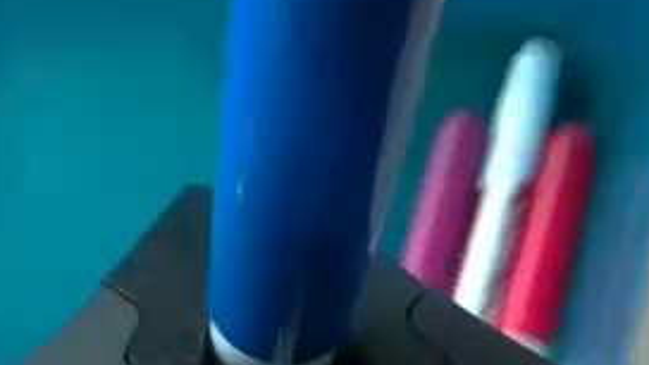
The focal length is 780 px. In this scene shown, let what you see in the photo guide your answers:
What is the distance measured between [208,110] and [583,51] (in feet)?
0.302

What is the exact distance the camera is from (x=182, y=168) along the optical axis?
0.209 m

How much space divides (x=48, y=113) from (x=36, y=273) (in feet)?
0.155

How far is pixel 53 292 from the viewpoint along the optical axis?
0.219 m

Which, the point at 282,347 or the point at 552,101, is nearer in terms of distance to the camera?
the point at 282,347

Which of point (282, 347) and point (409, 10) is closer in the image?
point (409, 10)

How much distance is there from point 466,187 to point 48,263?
120 mm

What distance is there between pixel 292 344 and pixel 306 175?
19mm

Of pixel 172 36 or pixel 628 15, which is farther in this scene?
pixel 172 36

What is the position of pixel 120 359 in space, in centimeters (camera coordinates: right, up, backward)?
(-1.6, -1.4, -6.1)

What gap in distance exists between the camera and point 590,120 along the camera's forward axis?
0.594 feet

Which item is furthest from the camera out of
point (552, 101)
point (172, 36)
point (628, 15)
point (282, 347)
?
point (172, 36)

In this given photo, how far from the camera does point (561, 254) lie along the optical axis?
0.579 ft

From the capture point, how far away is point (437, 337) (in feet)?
0.230

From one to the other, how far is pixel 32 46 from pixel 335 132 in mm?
197

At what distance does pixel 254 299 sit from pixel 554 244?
0.408 feet

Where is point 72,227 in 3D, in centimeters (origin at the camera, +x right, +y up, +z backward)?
(-7.3, -1.4, -21.8)

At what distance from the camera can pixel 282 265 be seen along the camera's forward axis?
0.060 metres

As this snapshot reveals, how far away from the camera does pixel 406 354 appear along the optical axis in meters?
0.067

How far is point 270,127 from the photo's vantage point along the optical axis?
51 mm

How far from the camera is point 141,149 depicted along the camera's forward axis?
21.2cm

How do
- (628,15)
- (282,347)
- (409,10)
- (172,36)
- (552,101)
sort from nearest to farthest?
(409,10) < (282,347) < (628,15) < (552,101) < (172,36)

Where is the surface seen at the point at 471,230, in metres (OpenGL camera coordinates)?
(0.031, -0.010, -0.181)
